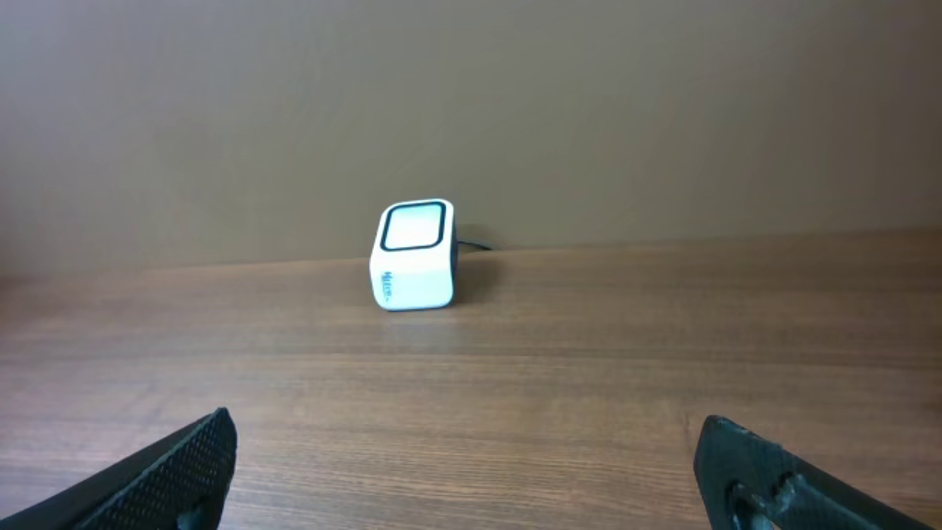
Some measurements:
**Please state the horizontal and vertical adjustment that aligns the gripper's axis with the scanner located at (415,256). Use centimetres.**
It's 5.7 cm left and 13.3 cm down in the gripper's frame.

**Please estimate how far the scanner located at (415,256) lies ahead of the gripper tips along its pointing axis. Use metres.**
Around 0.393 m to go.

